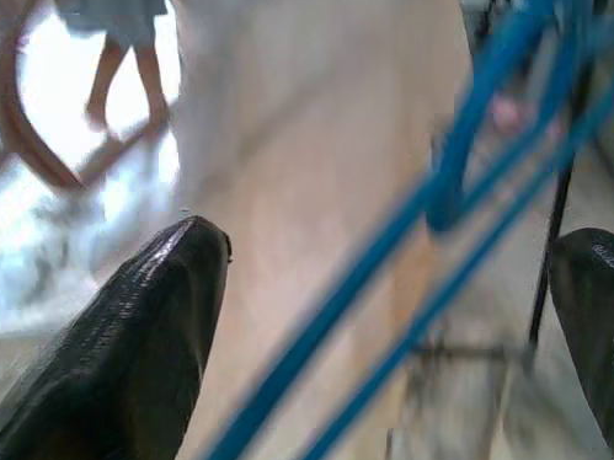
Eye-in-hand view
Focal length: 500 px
Checking: how far is point (526, 408) from point (155, 360), in cm?

95.3cm

Is it the case that point (485, 392) lies farther from the camera than point (155, 360)?

yes

How far is it from point (105, 428) over to point (116, 459), in cm?

0.6cm

What's the z-distance of point (105, 428) from the camera, in cm?

6.1cm

How much farther away does point (471, 389) sit than point (116, 459), in cm?

82.7cm

